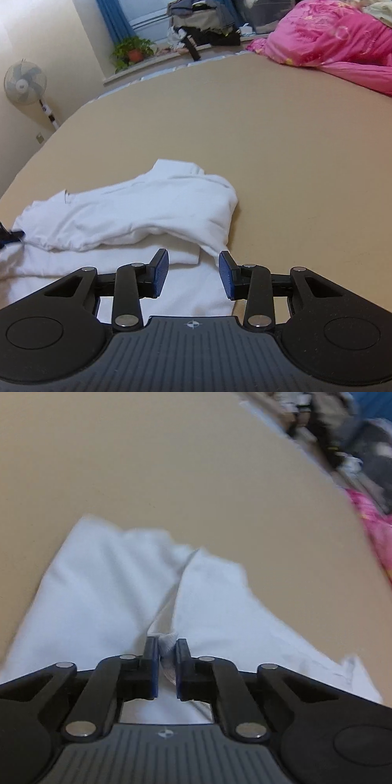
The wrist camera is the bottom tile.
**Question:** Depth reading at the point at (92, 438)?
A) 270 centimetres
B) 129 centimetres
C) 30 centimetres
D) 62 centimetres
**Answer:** C

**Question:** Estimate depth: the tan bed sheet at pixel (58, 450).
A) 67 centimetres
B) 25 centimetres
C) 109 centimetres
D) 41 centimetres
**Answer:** B

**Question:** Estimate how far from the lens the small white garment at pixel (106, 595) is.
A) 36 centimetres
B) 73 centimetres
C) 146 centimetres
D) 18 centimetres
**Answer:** D

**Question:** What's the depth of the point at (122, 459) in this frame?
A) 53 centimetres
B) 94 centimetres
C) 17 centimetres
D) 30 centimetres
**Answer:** D

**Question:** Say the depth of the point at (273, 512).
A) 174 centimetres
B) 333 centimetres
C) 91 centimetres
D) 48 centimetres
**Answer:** D

